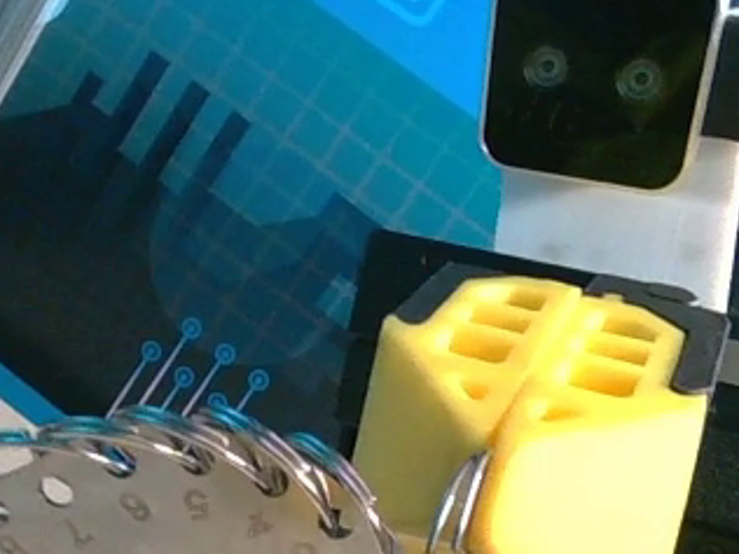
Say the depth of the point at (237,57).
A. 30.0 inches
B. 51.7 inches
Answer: A
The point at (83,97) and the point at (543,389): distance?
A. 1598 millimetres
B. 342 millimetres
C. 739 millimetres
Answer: C
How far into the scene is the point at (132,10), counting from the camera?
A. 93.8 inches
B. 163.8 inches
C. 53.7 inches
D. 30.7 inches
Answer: D
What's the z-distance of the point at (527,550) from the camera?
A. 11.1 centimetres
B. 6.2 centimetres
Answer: A
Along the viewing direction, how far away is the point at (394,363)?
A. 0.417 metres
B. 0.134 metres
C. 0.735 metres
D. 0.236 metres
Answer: B
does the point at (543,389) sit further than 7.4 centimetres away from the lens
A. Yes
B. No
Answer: A
